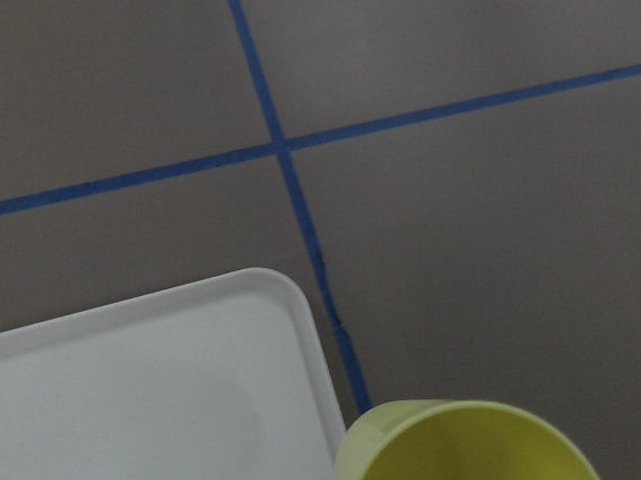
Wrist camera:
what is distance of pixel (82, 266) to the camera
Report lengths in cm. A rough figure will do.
33 centimetres from the camera.
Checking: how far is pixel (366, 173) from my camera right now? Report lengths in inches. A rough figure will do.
About 15 inches from the camera.
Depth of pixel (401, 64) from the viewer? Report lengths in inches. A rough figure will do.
It's 17 inches away.
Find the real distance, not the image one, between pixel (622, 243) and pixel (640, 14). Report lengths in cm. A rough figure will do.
I get 24 centimetres.
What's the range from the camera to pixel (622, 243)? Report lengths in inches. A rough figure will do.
Roughly 16 inches from the viewpoint.
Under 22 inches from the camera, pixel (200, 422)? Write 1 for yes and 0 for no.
1
